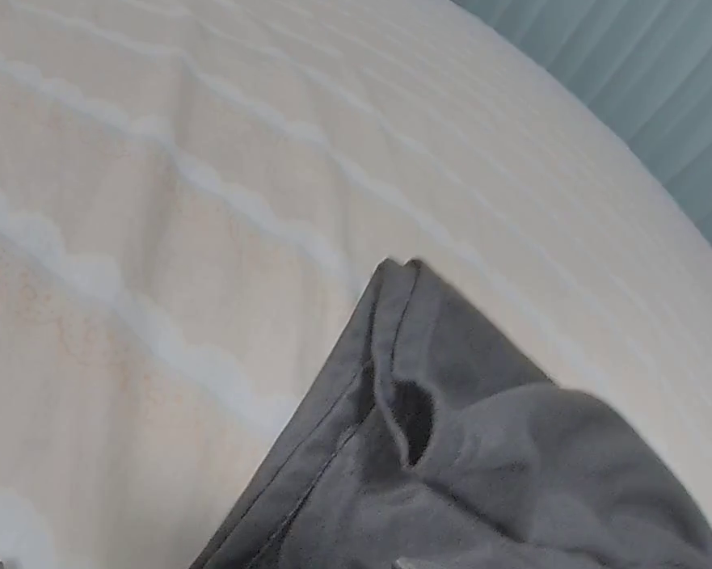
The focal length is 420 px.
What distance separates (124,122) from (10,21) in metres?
0.14

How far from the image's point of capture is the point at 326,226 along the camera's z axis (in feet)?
0.65

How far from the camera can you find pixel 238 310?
0.15m

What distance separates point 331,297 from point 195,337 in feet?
0.20

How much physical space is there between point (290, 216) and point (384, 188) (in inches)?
2.99

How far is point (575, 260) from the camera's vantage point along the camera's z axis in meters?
0.35

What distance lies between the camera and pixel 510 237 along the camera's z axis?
0.991 feet

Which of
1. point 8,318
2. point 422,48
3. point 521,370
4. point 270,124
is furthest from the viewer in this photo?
point 422,48

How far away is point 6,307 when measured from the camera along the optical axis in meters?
0.10

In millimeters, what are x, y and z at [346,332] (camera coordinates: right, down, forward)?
(-3, 18, 165)

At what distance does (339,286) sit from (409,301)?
0.03 meters

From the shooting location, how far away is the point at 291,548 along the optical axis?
10.1 cm

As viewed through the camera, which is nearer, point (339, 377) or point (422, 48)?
point (339, 377)

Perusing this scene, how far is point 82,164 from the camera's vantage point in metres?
0.15

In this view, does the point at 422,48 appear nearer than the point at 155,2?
No

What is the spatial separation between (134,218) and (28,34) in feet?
0.57

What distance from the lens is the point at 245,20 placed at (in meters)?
0.32

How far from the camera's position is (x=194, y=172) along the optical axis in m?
0.18

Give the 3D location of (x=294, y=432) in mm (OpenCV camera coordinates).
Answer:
(-18, 47, 130)

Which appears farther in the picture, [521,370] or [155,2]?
[155,2]

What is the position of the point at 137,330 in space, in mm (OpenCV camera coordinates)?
(-68, 13, 120)

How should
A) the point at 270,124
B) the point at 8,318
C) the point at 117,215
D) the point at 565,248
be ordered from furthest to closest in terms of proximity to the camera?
the point at 565,248 > the point at 270,124 > the point at 117,215 > the point at 8,318

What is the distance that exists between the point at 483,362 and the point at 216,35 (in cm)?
27.5
